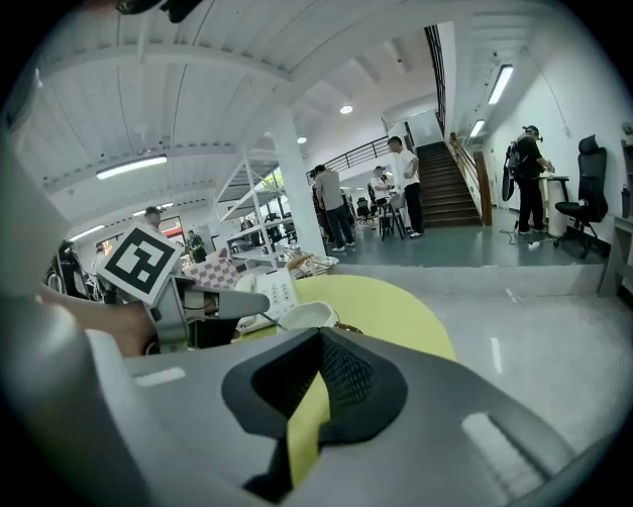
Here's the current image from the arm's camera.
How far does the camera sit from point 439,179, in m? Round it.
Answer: 2.70 m
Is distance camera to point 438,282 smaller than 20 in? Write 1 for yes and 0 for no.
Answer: 0
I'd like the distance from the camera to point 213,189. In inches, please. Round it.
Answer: 153 in
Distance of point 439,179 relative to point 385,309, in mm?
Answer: 4049 mm
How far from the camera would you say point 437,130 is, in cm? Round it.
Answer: 329 cm
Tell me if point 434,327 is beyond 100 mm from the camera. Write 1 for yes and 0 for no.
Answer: 1
